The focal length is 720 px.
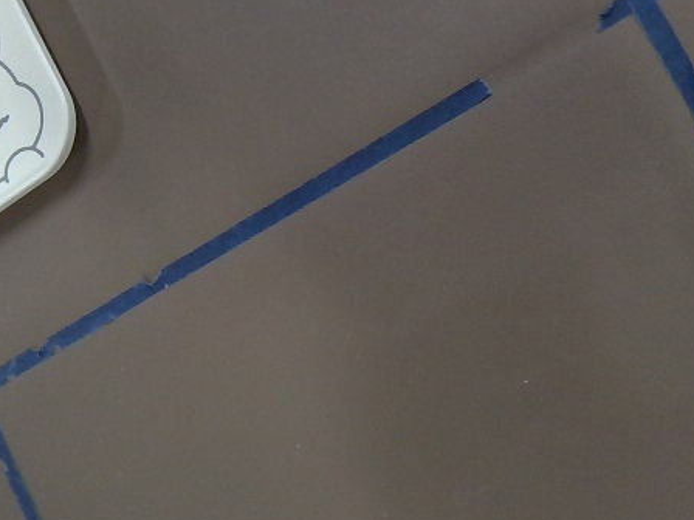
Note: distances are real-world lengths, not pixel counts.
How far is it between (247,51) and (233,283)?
115 millimetres

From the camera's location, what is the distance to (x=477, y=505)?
33.4 centimetres

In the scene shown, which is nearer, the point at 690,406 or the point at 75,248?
the point at 690,406

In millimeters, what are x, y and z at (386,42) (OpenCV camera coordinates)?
(18, -101, 328)

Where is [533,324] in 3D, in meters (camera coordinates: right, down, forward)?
(0.083, 0.029, 0.320)

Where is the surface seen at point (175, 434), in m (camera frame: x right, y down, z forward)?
(-0.088, 0.090, 0.374)

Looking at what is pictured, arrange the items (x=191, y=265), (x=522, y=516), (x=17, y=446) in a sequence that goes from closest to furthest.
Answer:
(x=522, y=516) → (x=191, y=265) → (x=17, y=446)

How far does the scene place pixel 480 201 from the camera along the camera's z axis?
322 millimetres

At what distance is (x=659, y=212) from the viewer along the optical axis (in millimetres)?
302

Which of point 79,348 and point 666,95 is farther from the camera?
point 79,348

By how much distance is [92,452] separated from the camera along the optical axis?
0.39 m

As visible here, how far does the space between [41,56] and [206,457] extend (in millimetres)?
223

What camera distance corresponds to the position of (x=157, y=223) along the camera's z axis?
1.205 feet

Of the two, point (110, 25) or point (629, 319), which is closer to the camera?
point (629, 319)

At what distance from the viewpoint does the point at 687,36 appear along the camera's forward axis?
0.29 metres

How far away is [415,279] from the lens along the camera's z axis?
0.33 meters

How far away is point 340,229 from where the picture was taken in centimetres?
34.1

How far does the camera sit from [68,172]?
379mm

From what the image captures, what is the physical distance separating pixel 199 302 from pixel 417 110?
0.14m

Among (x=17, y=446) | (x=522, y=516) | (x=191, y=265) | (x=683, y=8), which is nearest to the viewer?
(x=683, y=8)

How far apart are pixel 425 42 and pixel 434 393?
162mm

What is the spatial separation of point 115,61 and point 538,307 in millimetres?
244

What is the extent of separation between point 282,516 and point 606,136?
23.6 centimetres
